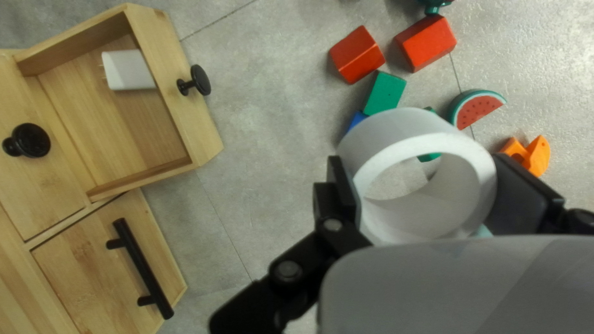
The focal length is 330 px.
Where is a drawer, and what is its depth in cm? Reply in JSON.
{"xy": [91, 273], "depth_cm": 32.7}
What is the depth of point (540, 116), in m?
0.321
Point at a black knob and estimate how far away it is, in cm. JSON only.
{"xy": [27, 144], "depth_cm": 27.6}
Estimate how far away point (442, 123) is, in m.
0.142
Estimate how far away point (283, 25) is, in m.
0.336
